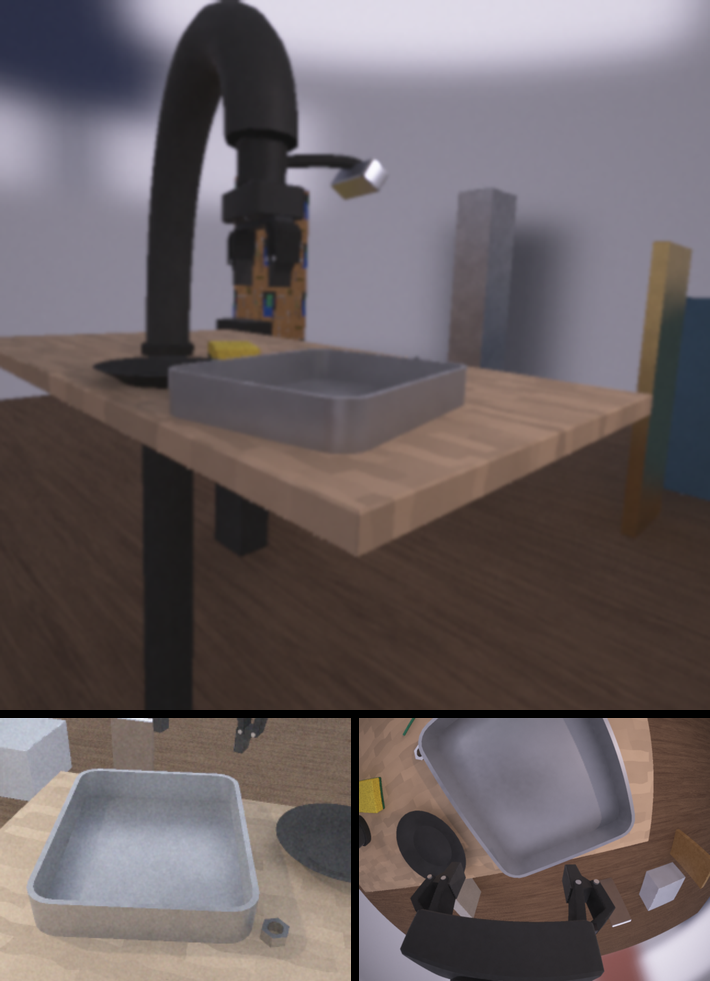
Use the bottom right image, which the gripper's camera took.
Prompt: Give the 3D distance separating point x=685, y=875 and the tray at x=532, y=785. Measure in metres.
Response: Approximately 2.858 m.

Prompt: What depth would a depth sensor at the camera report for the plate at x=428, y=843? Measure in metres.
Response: The camera is 0.265 m from the plate at x=428, y=843.

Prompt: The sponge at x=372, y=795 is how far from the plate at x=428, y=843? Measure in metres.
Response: Estimated: 0.169 m.

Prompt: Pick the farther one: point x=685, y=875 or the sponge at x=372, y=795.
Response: Farther: point x=685, y=875

